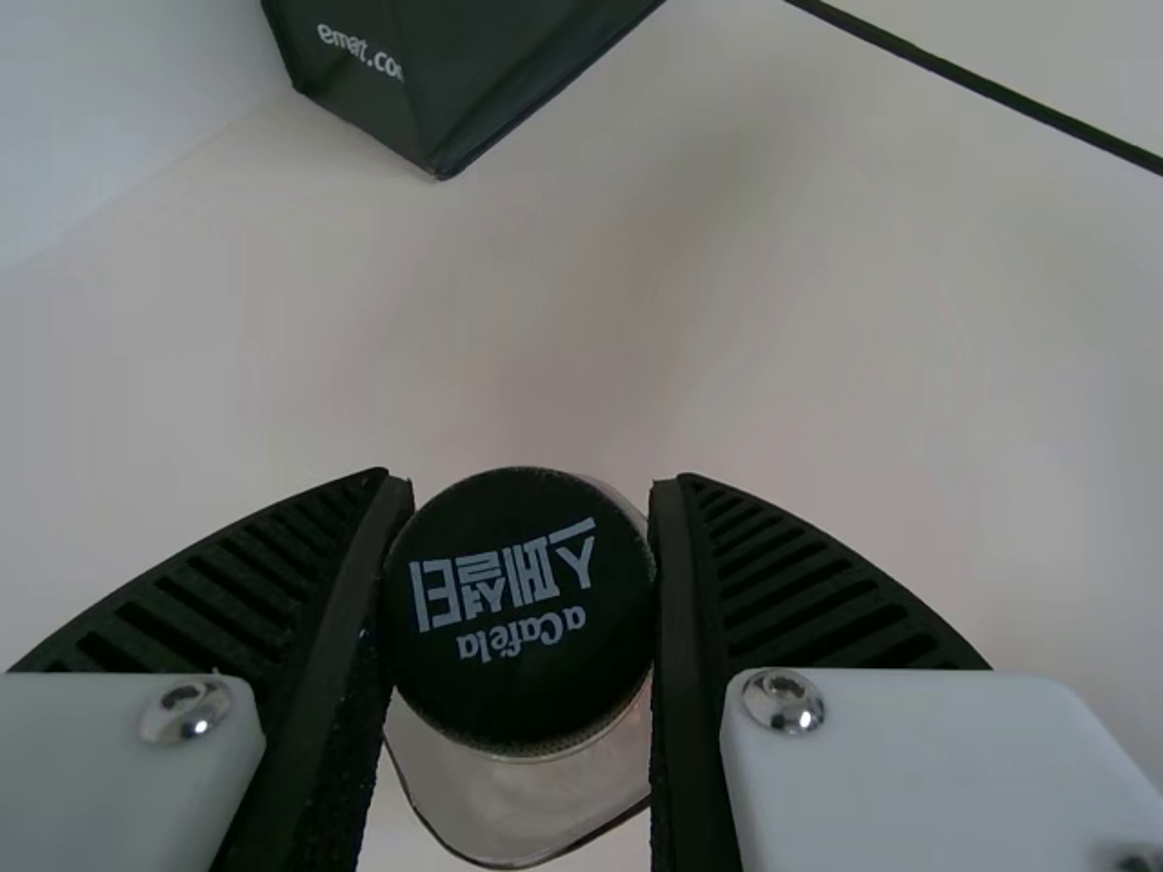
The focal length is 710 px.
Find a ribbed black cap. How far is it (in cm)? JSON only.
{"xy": [518, 580], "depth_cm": 9.8}
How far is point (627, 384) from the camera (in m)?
0.359
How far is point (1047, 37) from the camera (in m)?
0.486
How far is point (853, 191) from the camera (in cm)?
42.0
